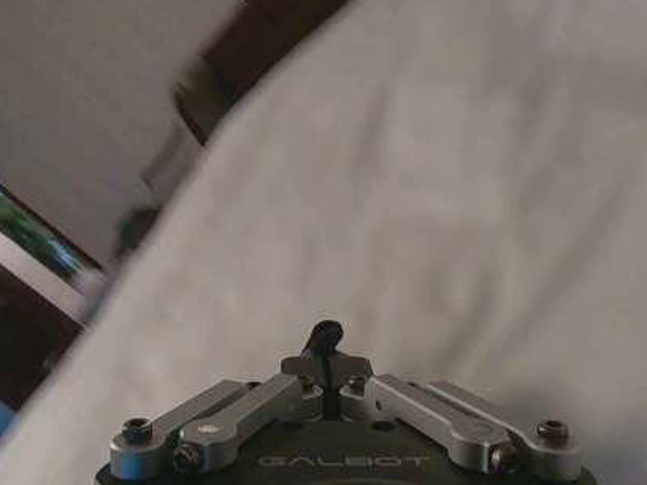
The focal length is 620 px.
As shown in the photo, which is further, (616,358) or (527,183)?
(527,183)

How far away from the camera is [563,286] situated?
0.715ft

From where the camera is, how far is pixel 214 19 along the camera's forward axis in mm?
3450

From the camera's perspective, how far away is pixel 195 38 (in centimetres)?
353.5

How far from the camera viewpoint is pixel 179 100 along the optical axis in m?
2.956

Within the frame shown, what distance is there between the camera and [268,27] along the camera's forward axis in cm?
295.1

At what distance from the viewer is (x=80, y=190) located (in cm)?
427.2

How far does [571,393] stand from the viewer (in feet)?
0.606

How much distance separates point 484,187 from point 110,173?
4.153 m

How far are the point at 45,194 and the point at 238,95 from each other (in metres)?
1.889

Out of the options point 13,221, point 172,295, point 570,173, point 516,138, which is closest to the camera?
point 570,173

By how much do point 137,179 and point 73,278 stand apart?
208.2cm

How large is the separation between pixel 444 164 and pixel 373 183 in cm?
8.3

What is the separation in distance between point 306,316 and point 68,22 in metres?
3.813

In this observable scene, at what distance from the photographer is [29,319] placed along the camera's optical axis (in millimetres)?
4907

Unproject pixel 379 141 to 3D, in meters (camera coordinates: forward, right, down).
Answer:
(0.486, 0.043, -0.079)

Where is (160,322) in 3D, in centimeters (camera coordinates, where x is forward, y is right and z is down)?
(61.0, -16.1, 7.9)

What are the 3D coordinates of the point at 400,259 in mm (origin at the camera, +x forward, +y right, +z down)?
(337, 41, 9)

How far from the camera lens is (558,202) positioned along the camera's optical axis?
9.93 inches

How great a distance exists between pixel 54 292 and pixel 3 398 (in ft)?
3.208

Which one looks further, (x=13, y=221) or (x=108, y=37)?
(x=13, y=221)

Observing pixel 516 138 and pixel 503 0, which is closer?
pixel 516 138

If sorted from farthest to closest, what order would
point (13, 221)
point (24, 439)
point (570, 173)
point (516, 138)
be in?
point (13, 221) > point (24, 439) > point (516, 138) > point (570, 173)
